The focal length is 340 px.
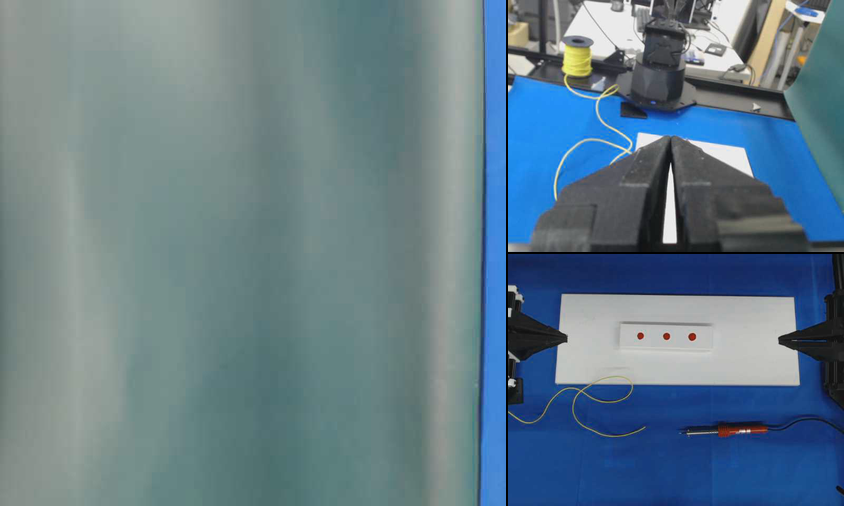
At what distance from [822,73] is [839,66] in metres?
0.053

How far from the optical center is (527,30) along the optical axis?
291.1cm

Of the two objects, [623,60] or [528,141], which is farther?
[623,60]

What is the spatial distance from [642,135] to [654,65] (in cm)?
14.3

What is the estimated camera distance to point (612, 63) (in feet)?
2.972

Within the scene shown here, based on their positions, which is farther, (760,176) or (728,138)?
(728,138)

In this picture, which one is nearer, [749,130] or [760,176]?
[760,176]

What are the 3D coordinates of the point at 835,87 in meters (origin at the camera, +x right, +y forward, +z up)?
(0.265, 0.560, 0.071)

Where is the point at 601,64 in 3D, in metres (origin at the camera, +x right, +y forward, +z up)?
(-0.186, 0.880, 0.170)

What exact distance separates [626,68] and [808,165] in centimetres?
50.1

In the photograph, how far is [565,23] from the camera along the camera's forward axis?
2648 mm

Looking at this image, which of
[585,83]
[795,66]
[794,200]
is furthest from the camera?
[795,66]

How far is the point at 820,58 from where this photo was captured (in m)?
0.617

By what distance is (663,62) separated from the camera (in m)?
0.667

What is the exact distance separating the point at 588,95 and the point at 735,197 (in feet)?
2.312

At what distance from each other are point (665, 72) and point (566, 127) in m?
0.214

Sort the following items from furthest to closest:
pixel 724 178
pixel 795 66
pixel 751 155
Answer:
1. pixel 795 66
2. pixel 751 155
3. pixel 724 178

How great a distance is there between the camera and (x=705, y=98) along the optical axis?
33.58 inches

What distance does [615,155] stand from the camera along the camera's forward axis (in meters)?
0.581

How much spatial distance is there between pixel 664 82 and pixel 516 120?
286 millimetres

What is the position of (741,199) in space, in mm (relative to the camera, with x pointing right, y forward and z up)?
(15, 77, -15)

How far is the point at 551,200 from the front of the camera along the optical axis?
1.537 feet

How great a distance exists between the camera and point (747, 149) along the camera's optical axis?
67.7 centimetres
